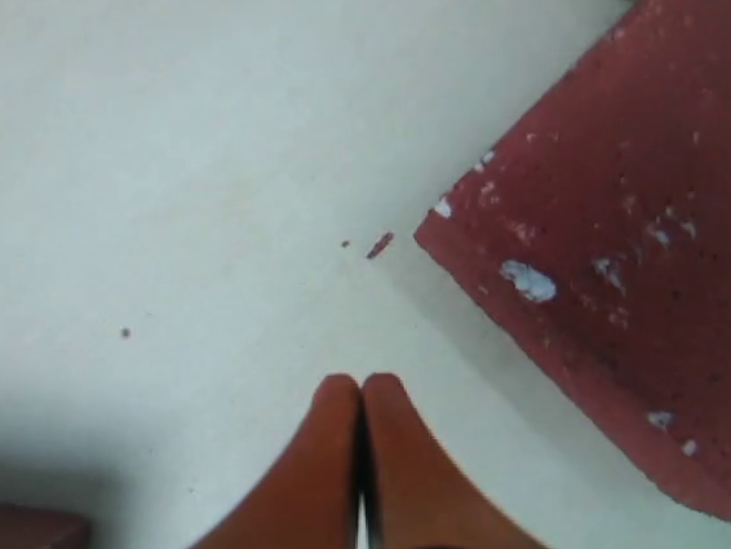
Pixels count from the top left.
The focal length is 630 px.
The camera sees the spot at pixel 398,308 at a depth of 8.4 inches.
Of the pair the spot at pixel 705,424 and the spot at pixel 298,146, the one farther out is the spot at pixel 298,146.
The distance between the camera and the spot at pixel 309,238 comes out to 8.4 inches.
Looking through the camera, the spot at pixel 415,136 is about 8.7 inches away.
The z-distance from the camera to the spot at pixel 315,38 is 8.8 inches.
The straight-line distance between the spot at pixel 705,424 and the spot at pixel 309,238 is 5.0 inches.
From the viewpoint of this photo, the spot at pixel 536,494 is 8.3 inches away.
